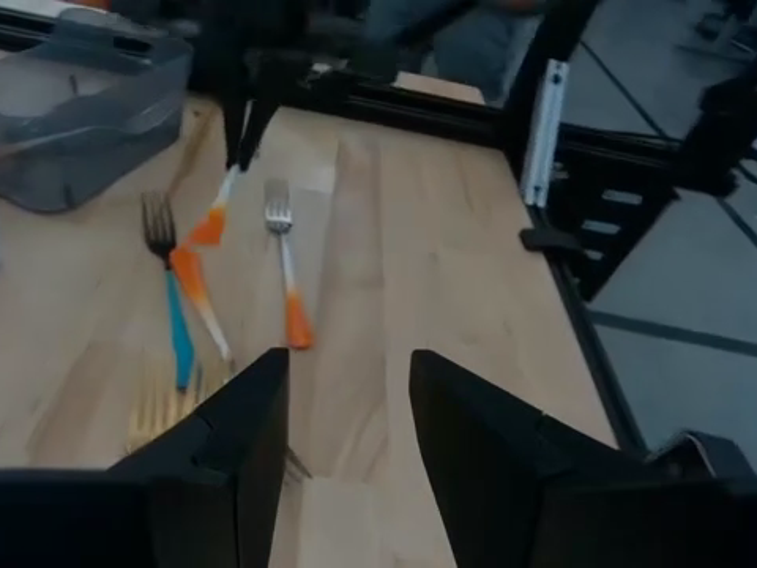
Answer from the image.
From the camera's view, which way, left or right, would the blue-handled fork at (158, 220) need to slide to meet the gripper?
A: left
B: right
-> B
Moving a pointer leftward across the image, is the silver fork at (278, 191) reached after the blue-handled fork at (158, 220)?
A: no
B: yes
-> A
